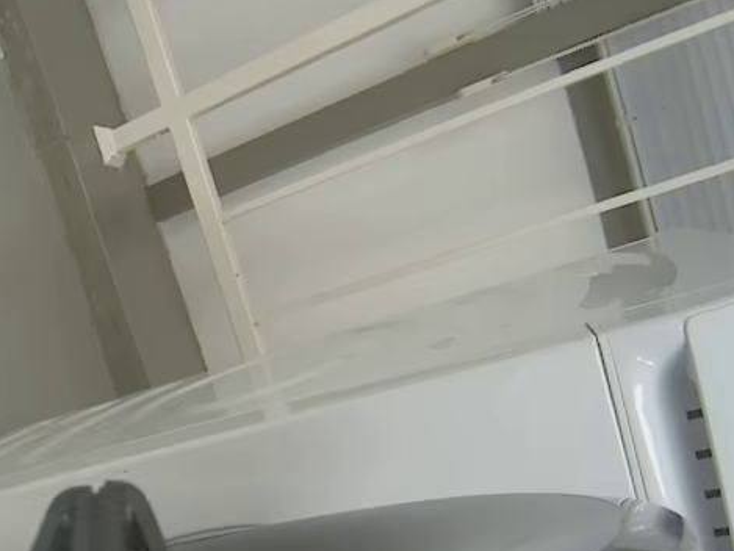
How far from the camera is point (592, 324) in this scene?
440 mm

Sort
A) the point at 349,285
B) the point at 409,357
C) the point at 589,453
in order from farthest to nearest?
1. the point at 349,285
2. the point at 409,357
3. the point at 589,453

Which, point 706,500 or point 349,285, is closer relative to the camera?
point 706,500

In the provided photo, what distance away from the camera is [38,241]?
3.482ft

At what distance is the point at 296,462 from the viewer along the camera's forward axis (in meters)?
0.438

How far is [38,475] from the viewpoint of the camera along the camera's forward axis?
47.4 centimetres

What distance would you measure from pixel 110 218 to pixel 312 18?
1.343 ft

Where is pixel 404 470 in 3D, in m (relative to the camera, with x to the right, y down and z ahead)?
(0.020, 0.106, 0.433)

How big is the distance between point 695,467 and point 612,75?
80.6cm

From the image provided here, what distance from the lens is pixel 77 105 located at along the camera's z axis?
1.157 metres

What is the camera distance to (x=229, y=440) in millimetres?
442

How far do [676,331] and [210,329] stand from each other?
0.950 m

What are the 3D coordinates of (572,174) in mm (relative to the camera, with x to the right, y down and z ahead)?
(263, -132, 1187)

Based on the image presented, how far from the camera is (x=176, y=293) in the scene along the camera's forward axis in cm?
126.9

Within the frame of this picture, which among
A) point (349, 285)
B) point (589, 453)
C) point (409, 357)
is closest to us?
point (589, 453)

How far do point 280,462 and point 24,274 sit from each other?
0.715 m

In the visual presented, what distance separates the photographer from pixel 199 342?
4.183 feet

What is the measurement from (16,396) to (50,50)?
552mm

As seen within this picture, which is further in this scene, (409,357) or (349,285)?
(349,285)

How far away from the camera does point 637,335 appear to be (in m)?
0.408

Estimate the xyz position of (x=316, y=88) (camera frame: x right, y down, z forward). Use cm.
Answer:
(-7.8, -27.6, 119.5)

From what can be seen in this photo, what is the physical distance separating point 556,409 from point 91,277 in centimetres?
90.2

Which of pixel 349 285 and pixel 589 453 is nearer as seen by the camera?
pixel 589 453
